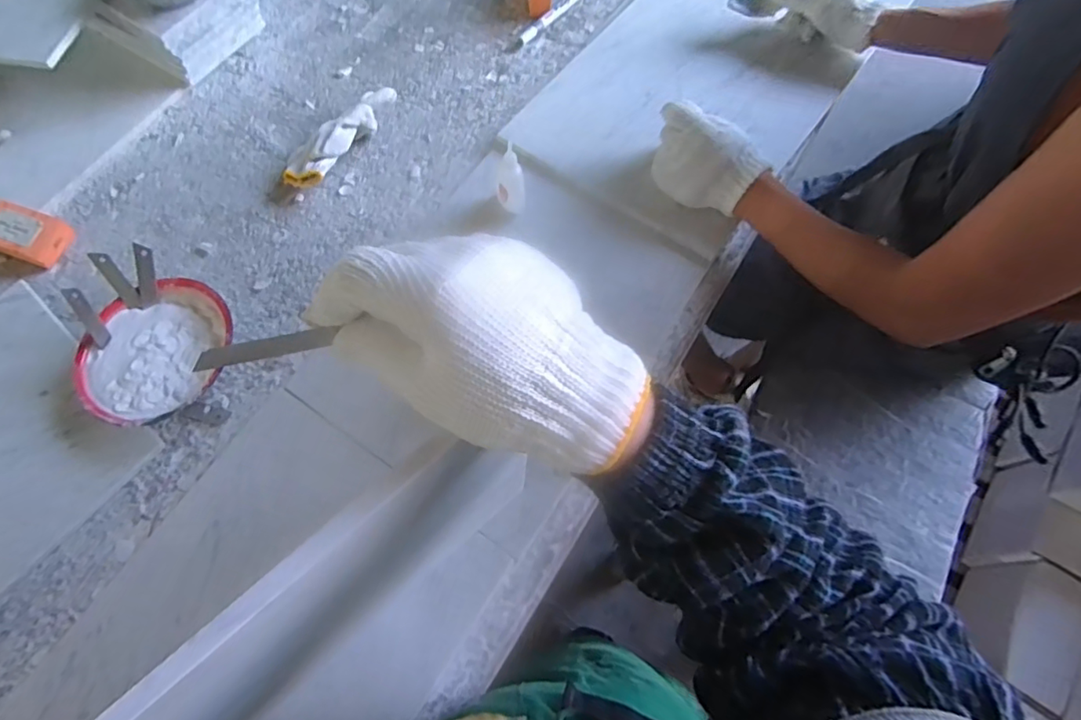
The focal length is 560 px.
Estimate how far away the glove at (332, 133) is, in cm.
73.4
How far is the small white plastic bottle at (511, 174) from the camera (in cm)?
64.3
